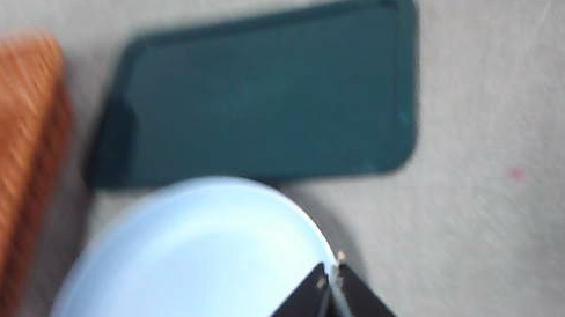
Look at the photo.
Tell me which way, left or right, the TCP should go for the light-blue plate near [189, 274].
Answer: Left
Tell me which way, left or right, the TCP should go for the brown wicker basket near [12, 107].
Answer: Left
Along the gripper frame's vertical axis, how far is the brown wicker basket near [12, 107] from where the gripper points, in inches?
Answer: Down 1.6 inches
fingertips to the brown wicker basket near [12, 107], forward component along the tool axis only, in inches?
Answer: 13.5 inches
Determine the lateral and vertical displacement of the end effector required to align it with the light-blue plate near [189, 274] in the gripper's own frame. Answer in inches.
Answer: Left 3.8 inches / down 4.8 inches
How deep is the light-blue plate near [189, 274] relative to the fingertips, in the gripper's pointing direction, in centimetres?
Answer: 19.5 centimetres
